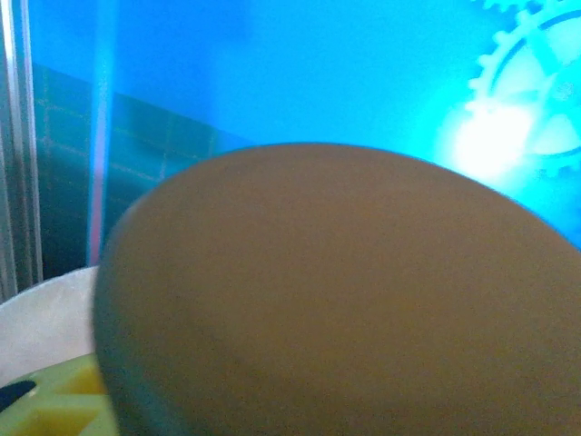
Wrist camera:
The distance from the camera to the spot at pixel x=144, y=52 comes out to 11 inches.
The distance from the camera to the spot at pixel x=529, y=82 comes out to 10 inches.
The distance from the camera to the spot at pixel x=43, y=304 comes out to 9 inches.
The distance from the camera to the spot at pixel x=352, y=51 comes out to 10 inches.
